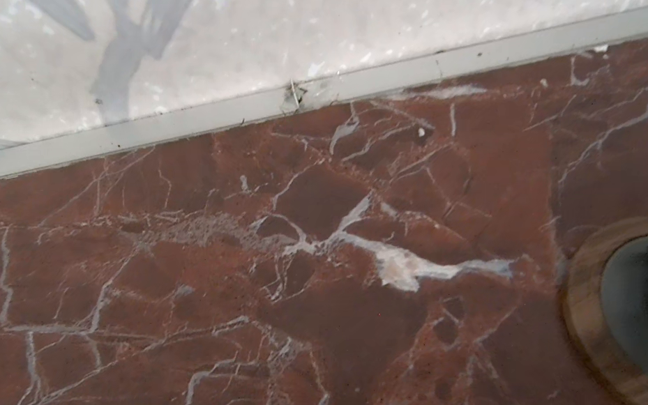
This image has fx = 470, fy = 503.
[request] Can you measure point (323,262) to point (101,376)?
[a] 0.061 meters [b] 0.226 meters [c] 0.118 meters
[reply] c
[request] Can you measure point (333,240) to point (77,72)?
[a] 0.171 meters [b] 0.069 meters [c] 0.043 meters [d] 0.108 meters
[reply] a
[request] Can you measure point (163,47) to point (637,67)?
[a] 0.486 meters [b] 0.857 meters [c] 0.276 meters
[reply] c
[request] Which sits further from the lens, point (101,376) or point (77,72)?
[a] point (101,376) [b] point (77,72)
[reply] b
[request] Tell me the distance between the camera and point (333,240).
[a] 0.453 meters [b] 0.245 meters [c] 0.838 meters
[reply] b
[request] How far away does point (163,47) sit from the point where this was shot?
[a] 0.037 meters [b] 0.072 meters [c] 0.138 meters [d] 0.267 meters
[reply] d
